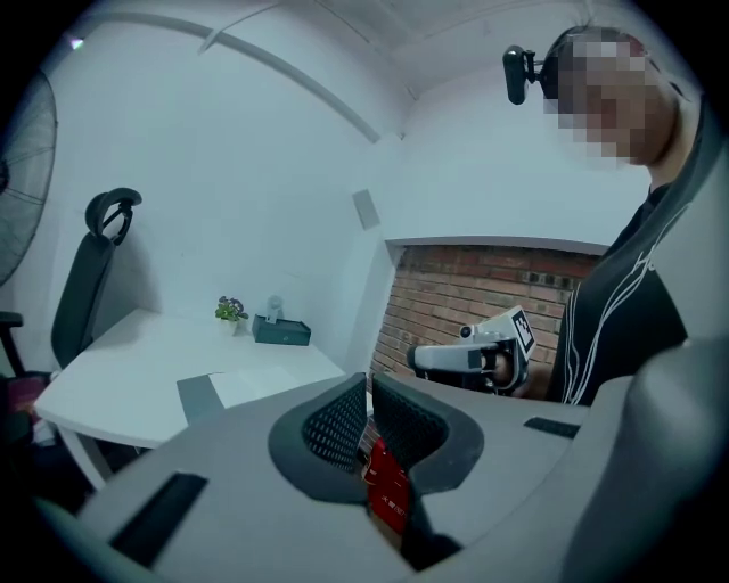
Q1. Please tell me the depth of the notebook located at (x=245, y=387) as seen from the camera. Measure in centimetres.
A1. About 33.5 centimeters.

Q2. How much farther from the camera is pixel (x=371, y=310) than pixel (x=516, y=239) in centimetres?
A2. About 46.7 centimeters.

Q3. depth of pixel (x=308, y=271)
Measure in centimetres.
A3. 84.7 centimeters.

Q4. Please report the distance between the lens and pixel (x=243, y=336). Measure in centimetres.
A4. Around 60.5 centimeters.

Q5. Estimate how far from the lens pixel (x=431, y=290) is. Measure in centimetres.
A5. Estimated at 85.6 centimeters.

